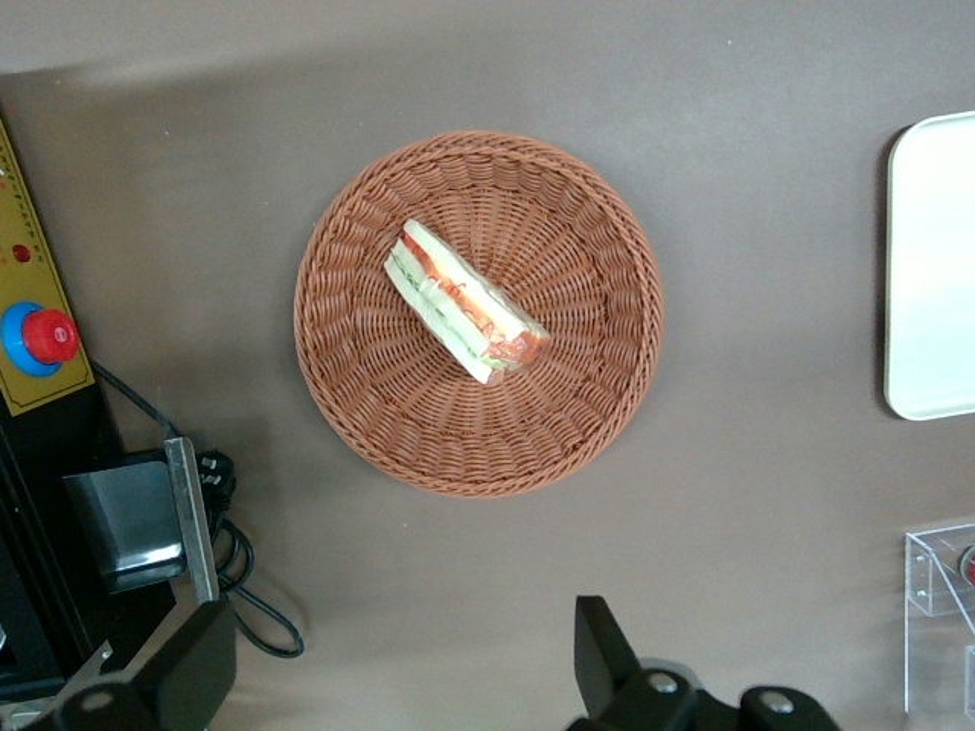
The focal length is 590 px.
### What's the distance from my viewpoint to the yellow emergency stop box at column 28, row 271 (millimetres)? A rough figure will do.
About 459 mm

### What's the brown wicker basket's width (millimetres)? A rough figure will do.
About 292 mm

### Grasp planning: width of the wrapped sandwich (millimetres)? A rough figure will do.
About 53 mm

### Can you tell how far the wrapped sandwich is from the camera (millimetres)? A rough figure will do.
About 405 mm

